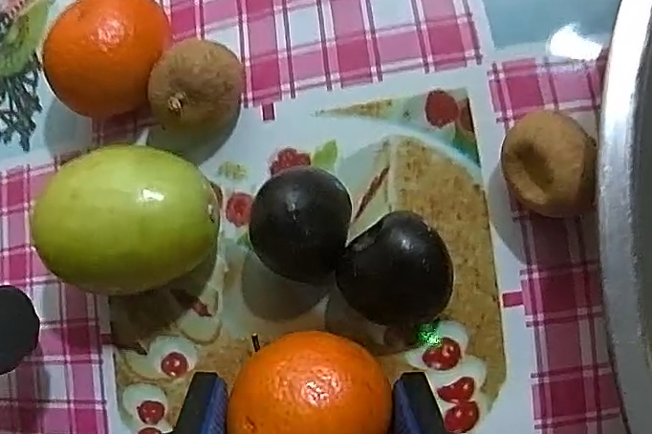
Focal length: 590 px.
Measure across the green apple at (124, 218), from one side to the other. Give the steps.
Physical size ≈ 3.8 cm
Edge pixels: (124, 145), (124, 293)
Size in the image = 293 − 145 = 148 px
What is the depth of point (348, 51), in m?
0.159
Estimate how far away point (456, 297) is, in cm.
14.5
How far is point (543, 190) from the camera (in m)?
0.122
